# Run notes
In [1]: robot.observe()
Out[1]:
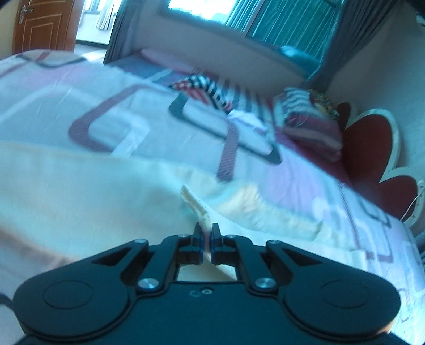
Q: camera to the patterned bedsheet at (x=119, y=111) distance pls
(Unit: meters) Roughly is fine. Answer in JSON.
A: {"answer_m": 0.30}
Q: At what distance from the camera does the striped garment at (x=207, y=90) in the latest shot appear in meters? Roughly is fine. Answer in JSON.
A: {"answer_m": 0.81}
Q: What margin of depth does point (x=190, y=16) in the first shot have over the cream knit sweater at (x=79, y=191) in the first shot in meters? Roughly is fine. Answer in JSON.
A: {"answer_m": 1.17}
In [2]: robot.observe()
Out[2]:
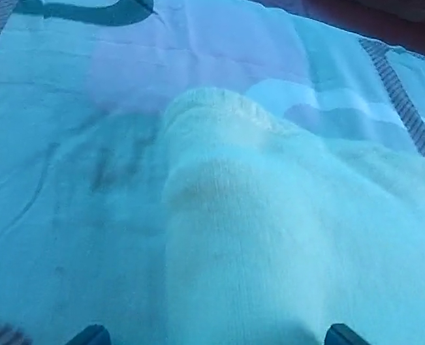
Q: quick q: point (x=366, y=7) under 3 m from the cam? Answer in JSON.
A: {"answer": true}
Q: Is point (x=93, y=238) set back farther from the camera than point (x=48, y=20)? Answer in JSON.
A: {"answer": false}
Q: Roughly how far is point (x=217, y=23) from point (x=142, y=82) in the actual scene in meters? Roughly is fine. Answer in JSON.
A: {"answer_m": 0.11}
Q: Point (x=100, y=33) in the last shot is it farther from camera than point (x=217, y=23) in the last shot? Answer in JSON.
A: {"answer": false}
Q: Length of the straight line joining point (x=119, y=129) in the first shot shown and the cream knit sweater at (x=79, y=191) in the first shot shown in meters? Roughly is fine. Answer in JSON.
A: {"answer_m": 0.13}
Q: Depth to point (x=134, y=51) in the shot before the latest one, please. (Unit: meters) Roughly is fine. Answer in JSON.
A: {"answer_m": 1.53}
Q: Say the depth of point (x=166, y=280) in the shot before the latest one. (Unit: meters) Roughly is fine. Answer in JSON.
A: {"answer_m": 0.06}
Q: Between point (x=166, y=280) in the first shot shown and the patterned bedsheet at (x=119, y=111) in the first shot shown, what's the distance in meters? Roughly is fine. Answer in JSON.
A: {"answer_m": 0.31}
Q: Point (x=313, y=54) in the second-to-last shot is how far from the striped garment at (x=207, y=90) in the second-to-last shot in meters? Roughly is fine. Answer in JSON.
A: {"answer_m": 1.96}
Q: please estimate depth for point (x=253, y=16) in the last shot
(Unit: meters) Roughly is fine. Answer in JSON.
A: {"answer_m": 0.41}
